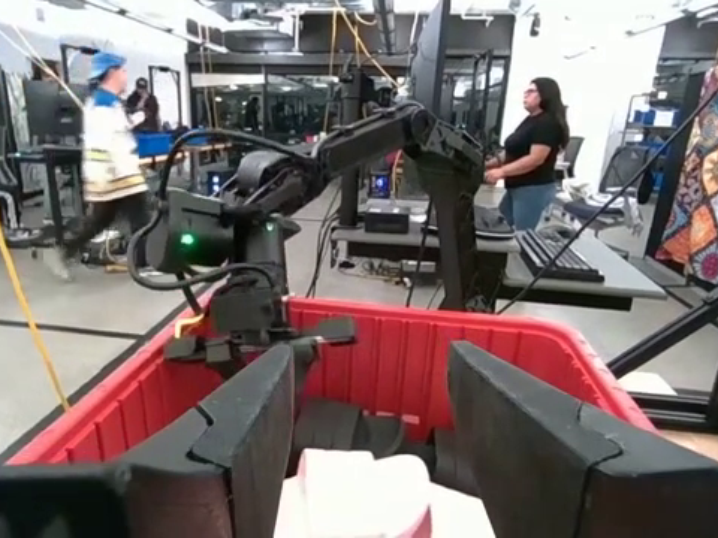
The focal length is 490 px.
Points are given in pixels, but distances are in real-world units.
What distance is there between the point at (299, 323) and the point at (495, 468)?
49.6cm or so.
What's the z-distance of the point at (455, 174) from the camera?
Close to 61.3cm.
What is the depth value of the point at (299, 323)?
It's 56.9cm away.
